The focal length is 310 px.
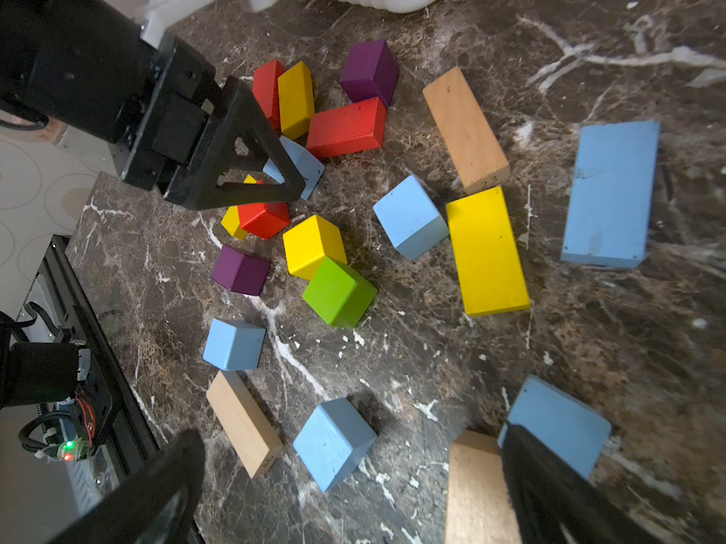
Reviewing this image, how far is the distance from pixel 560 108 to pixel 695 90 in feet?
0.172

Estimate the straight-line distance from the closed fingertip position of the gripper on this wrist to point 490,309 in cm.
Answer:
9.5

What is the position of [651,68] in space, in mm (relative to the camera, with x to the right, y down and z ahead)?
(144, -95, 157)

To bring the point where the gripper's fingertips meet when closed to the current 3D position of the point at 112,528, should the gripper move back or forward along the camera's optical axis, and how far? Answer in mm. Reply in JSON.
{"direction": "back", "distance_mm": 35}

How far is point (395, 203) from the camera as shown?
0.575ft

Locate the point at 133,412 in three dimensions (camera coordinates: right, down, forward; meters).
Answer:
(-0.238, 0.136, 0.307)

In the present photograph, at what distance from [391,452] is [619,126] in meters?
0.194

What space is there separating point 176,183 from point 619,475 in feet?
0.788

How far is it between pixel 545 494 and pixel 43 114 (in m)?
0.231

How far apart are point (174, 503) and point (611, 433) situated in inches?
6.66

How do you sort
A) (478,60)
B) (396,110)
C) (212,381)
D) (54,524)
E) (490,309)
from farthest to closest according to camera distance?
(54,524) → (212,381) → (396,110) → (478,60) → (490,309)

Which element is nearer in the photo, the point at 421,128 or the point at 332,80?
the point at 421,128

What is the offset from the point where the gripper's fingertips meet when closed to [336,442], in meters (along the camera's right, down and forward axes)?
(-0.012, 0.036, 0.068)

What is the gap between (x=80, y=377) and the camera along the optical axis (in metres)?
0.339

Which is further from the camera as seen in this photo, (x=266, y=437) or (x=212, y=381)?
(x=212, y=381)

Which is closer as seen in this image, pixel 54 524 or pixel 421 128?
pixel 421 128

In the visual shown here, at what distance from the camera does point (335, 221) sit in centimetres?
23.2

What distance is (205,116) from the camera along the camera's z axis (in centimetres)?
15.0

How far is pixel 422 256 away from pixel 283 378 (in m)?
0.132

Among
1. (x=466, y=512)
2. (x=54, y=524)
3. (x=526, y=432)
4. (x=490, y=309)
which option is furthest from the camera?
(x=54, y=524)

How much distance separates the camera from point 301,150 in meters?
0.223

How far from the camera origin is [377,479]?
0.591 ft

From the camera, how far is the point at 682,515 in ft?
0.405

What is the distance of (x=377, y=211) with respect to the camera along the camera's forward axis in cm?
18.0

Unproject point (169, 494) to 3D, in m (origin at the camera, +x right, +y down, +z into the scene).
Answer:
(-0.051, 0.054, 0.078)

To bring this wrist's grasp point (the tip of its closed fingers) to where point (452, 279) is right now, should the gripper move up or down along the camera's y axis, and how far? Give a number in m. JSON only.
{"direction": "up", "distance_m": 0.046}

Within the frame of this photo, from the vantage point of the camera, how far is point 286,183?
0.675 feet
